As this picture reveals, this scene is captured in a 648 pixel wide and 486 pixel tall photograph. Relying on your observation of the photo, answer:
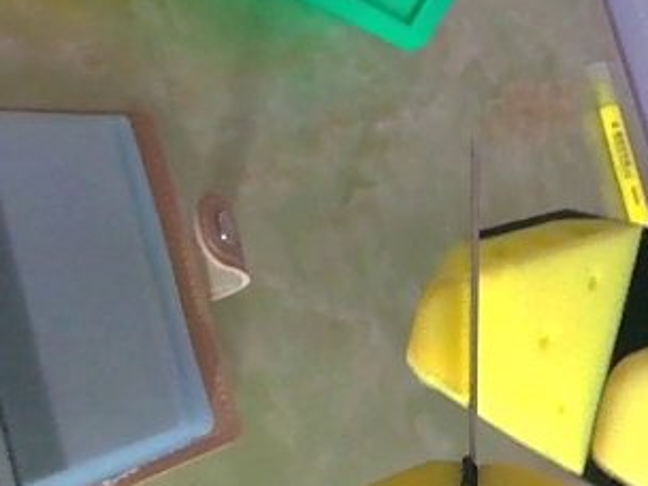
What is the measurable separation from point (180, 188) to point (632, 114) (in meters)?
0.503

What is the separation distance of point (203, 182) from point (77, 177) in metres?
0.054

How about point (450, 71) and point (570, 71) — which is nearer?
point (450, 71)

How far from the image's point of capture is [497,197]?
44.2 cm

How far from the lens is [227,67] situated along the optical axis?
0.309m

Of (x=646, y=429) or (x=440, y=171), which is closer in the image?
(x=646, y=429)

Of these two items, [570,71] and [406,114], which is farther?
[570,71]

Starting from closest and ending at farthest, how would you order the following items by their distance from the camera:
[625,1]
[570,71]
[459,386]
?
[459,386] → [570,71] → [625,1]

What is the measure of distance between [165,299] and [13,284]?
44 mm

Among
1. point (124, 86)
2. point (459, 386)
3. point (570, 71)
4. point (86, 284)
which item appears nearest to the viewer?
point (459, 386)

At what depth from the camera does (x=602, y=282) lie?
0.174 m

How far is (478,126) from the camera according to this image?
0.447m

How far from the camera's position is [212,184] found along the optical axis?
0.942 ft

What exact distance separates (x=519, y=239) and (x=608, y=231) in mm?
20

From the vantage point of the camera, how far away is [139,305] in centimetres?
24.1

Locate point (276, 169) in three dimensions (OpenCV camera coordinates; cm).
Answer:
(-1.7, -2.7, 31.4)

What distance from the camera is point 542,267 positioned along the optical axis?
0.540 ft

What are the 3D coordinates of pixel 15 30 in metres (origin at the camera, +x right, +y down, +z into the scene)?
(-0.085, -0.060, 0.247)

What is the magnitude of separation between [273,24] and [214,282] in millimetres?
121

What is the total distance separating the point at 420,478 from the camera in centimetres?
8.6

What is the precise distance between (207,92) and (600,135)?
1.254 ft

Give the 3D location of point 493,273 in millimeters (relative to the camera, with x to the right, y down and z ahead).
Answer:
(33, 6, 159)

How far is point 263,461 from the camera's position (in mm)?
271
